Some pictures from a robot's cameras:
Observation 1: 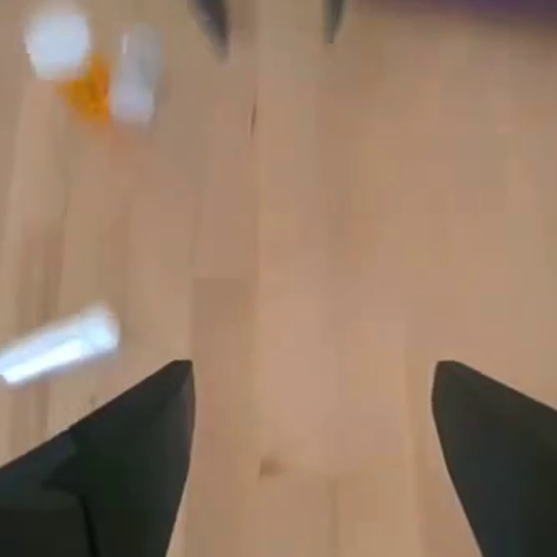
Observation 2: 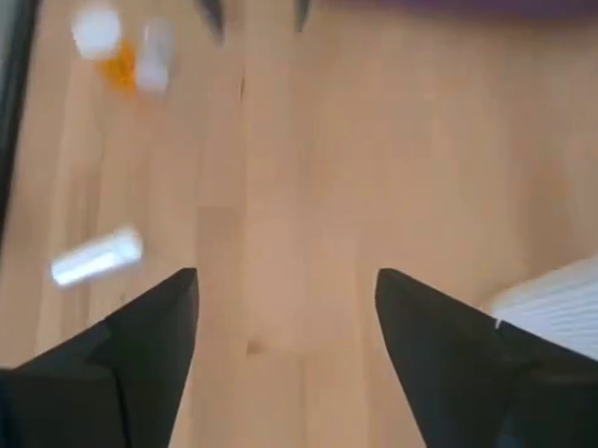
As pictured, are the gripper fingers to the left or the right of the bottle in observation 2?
right
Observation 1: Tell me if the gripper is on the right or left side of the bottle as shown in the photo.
right
